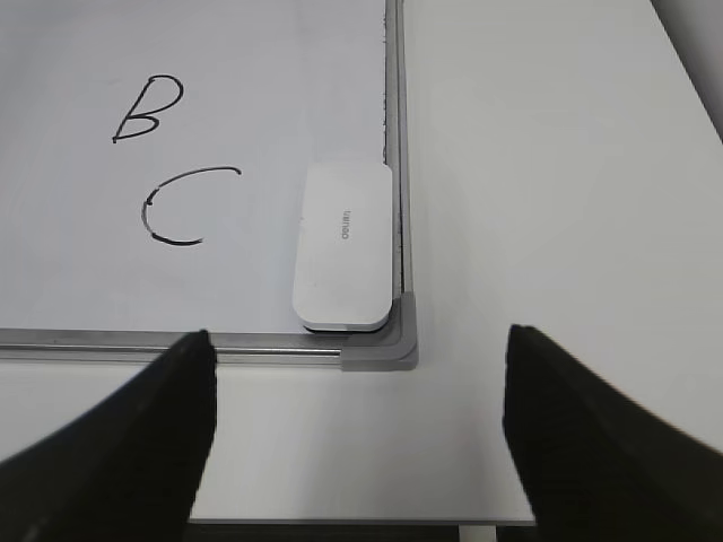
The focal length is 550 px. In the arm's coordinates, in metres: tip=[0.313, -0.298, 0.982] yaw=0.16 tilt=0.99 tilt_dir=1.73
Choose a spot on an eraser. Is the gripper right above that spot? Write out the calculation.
Eraser: pixel (345, 245)
Going straight down, the gripper lands at: (349, 505)
Error right in the picture: about -0.003 m
Error up in the picture: about 0.148 m
Picture right, in the arm's axes = (cos(yaw), sin(yaw)) = (cos(0.16), sin(0.16)) = (0.987, 0.159)
Picture up, in the arm's axes = (-sin(yaw), cos(yaw)) = (-0.159, 0.987)
Move = error right * picture right + error up * picture up = -0.003 * (0.987, 0.159) + 0.148 * (-0.159, 0.987) = (-0.026, 0.146) m
Goal = tip + move = (0.313, -0.298) + (-0.026, 0.146) = (0.287, -0.152) m
Length of the move = sqrt((-0.026)^2 + 0.146^2) = 0.148 m
Lined up (within 0.02 m)? 0.148 >= 0.02, so no
